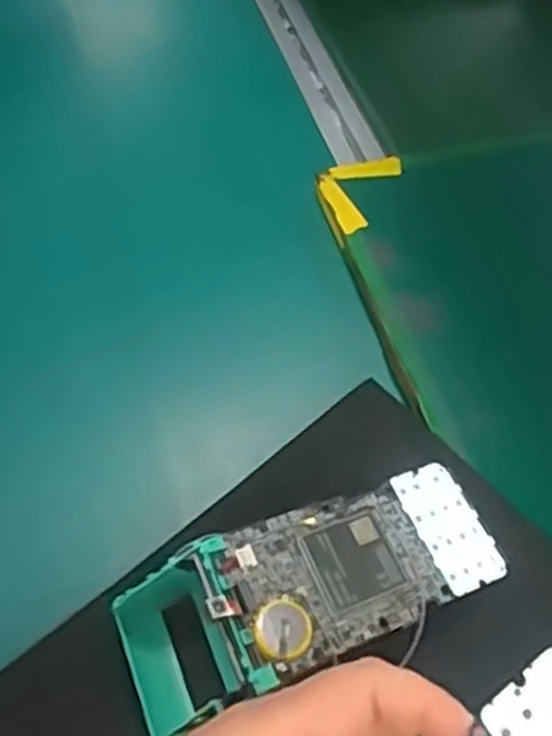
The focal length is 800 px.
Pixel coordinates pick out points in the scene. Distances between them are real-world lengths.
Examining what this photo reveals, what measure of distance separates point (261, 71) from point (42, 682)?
1030 mm

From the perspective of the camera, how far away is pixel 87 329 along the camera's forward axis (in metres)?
1.481

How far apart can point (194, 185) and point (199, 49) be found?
0.251 meters

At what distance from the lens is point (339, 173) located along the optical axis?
0.587 m

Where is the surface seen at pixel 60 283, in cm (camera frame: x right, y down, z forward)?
(-36.5, -14.8, 140.8)

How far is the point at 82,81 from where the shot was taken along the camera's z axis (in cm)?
106.0

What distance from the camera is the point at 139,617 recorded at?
0.392m

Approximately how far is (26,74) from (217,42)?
0.310m

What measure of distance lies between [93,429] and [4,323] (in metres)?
0.276

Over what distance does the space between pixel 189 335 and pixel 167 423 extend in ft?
0.593

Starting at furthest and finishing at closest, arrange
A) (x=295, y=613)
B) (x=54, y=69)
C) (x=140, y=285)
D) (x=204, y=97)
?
1. (x=140, y=285)
2. (x=204, y=97)
3. (x=54, y=69)
4. (x=295, y=613)

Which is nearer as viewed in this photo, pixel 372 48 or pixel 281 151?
pixel 372 48

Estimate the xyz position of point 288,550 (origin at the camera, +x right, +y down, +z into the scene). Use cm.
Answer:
(0.7, 8.2, 38.5)

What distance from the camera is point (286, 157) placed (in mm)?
1364

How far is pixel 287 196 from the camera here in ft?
4.692

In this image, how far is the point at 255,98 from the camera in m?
1.264

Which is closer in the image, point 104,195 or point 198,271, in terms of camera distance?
point 104,195

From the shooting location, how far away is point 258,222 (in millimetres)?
1456

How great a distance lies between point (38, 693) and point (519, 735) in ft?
0.764

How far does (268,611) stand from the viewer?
1.190 feet

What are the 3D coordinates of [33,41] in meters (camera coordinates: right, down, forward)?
(-0.289, -0.391, 0.943)

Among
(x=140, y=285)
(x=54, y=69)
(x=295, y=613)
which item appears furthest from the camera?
(x=140, y=285)
